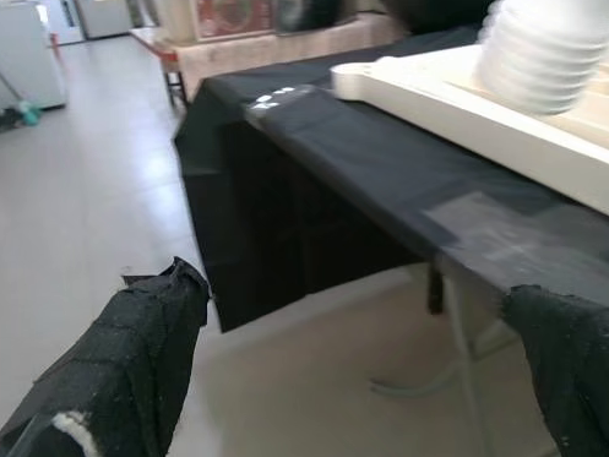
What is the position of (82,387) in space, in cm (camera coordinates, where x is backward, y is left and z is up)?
(-6.5, 2.8, -2.0)

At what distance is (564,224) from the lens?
0.332 m

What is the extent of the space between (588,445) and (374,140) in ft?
1.466

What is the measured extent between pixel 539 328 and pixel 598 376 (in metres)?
0.017

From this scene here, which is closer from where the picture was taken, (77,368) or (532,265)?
(77,368)

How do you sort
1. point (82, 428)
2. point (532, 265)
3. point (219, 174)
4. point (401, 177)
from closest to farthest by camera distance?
point (82, 428), point (532, 265), point (401, 177), point (219, 174)

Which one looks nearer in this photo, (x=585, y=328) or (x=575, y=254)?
(x=585, y=328)

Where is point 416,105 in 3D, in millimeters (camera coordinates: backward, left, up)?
(-530, -121, 133)

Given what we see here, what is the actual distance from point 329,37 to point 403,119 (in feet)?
2.606

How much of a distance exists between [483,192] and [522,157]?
0.054 m

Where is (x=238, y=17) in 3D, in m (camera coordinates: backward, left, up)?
(-1.204, 0.158, 0.511)

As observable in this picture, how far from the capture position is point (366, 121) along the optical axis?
55.2 centimetres

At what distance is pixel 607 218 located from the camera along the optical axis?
334 millimetres

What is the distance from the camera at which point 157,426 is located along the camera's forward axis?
0.258ft

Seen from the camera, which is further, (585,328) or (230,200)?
(230,200)

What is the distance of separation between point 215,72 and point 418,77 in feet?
2.483

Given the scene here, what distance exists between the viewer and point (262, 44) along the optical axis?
1.209 metres

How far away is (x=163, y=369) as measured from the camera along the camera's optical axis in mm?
81

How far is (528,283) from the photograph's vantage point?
27.8 centimetres

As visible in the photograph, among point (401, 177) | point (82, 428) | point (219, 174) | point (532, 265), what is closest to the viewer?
point (82, 428)

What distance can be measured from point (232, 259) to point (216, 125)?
0.945ft

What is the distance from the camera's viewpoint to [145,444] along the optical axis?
74mm

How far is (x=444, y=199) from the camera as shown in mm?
378
